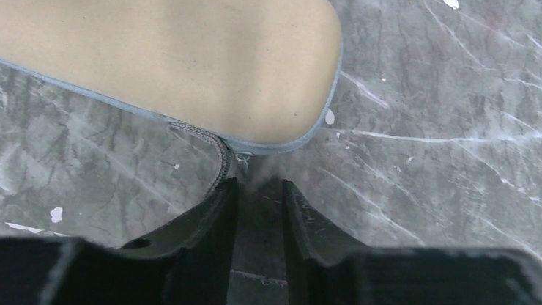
The left/right displacement of the beige oval sleeve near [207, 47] relative to the tool tip is 2 cm to the left.
Moving straight along its axis, the tool tip reaches the level of the beige oval sleeve after 2 cm.
